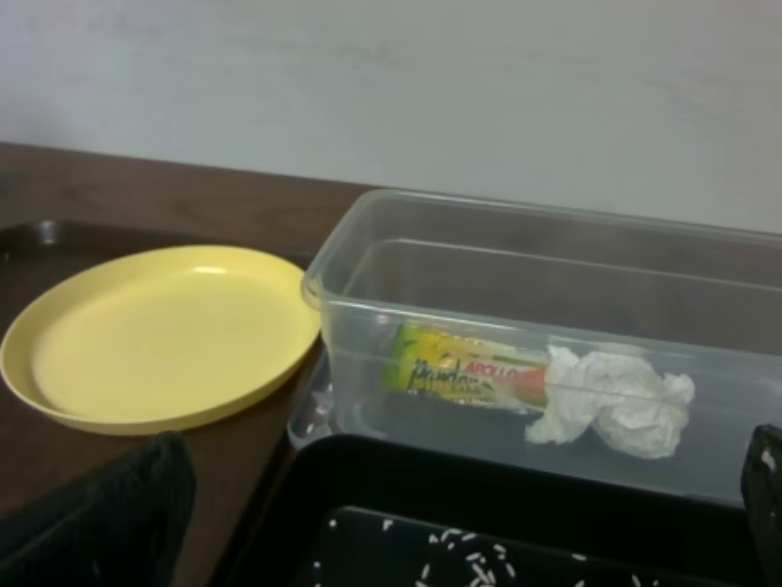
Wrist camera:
the yellow plate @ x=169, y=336 side relative to gripper (left/right): Left.
the white tissue @ x=608, y=395 distance (gripper tips): 0.181 m.
gripper approach distance the yellow plate: 0.243 m.
